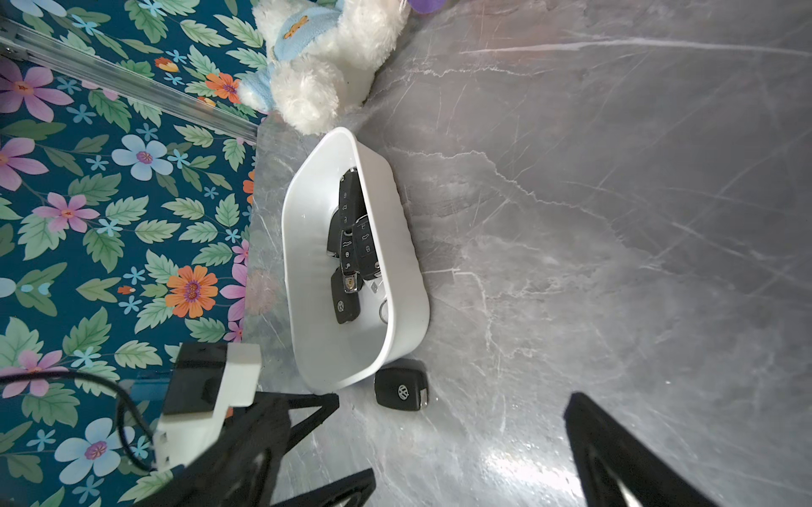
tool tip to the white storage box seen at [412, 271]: 0.18 m
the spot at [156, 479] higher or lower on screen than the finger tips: lower
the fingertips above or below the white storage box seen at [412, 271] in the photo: below
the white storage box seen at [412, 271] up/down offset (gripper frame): 0.05 m down
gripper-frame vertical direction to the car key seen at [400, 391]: down
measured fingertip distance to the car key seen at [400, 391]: 0.19 m
